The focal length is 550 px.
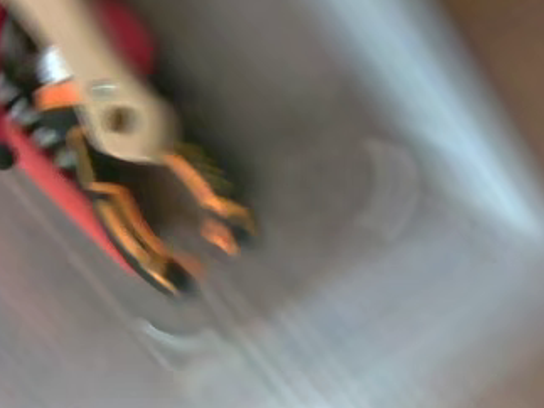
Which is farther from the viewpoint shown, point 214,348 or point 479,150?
point 214,348

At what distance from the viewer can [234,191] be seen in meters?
0.247

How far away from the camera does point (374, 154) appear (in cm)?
23.6

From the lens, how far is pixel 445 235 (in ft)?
0.783

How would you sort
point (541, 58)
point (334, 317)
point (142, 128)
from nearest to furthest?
point (142, 128), point (541, 58), point (334, 317)

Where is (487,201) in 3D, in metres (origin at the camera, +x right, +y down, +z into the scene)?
(0.092, -0.001, 0.233)

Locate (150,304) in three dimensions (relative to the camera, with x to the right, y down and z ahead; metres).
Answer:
(-0.059, 0.049, 0.263)

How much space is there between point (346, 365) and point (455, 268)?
6.8 centimetres

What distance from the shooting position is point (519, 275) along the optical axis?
9.34 inches

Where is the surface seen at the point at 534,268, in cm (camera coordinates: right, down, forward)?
(11.5, 2.8, 23.6)

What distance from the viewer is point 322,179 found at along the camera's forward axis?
0.241 metres

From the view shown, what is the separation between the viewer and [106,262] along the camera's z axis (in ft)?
0.859

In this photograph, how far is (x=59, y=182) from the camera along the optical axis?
0.750 ft

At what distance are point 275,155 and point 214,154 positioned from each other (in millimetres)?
27

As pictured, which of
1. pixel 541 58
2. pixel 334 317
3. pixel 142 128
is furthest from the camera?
pixel 334 317

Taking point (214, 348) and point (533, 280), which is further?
point (214, 348)

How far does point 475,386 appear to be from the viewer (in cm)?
24.9

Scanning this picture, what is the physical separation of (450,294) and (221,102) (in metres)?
0.133

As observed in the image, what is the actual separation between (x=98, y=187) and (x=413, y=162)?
132 mm

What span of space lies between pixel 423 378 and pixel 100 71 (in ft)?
0.630

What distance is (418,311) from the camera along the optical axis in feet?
0.807

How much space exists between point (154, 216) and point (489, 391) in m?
0.176
